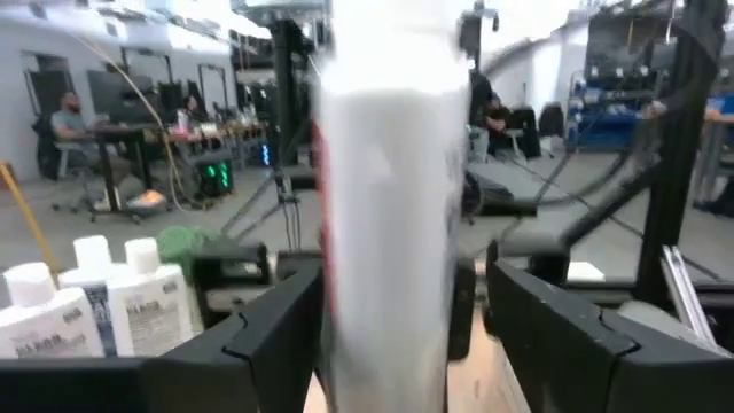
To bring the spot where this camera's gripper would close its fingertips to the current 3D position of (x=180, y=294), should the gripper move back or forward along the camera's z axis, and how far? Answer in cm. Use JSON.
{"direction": "forward", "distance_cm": 26.7}

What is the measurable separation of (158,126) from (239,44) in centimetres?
174.7

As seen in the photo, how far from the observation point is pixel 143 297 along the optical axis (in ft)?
1.150

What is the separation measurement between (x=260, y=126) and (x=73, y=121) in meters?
2.059

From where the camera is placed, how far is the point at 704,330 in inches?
18.93

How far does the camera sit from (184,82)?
467.0 centimetres

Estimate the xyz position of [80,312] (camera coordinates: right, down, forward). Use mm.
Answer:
(-256, 91, 325)

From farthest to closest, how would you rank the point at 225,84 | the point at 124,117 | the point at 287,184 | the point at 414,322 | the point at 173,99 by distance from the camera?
the point at 225,84 > the point at 173,99 > the point at 124,117 > the point at 287,184 > the point at 414,322

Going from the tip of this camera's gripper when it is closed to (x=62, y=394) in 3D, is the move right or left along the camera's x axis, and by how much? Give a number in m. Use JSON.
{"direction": "left", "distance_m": 0.040}

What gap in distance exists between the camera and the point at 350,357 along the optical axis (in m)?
0.085

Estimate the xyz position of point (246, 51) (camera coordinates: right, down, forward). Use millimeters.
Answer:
(-1670, -2140, 4971)

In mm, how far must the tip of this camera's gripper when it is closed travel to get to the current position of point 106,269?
382

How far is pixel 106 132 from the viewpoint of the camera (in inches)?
142.83

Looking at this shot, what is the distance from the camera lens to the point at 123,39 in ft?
14.225

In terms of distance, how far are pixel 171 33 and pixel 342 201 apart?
5.555 metres

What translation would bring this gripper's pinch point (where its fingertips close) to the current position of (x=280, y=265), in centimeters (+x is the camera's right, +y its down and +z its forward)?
(-16.5, 7.7, 53.3)

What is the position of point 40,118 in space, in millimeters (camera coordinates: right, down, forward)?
(-3580, -993, 3993)

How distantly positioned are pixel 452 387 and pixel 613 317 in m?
0.403

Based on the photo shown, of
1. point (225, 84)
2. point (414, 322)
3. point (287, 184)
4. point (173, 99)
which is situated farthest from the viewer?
point (225, 84)

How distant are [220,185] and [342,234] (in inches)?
184.52

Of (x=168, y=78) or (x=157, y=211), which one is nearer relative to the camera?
(x=157, y=211)

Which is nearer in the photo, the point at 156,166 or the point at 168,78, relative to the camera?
the point at 156,166

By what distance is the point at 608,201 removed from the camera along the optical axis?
57.0 cm

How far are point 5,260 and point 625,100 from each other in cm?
703.2

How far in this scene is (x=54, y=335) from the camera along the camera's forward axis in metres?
0.306

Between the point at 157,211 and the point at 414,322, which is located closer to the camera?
the point at 414,322

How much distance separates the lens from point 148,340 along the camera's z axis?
359 mm
